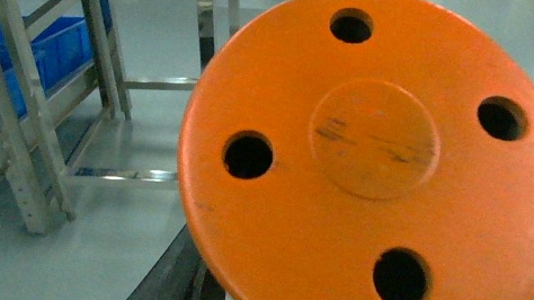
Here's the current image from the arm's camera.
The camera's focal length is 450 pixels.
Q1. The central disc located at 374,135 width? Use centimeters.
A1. Something like 2.2 cm.

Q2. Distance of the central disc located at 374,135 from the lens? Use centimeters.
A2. Depth: 7.9 cm.

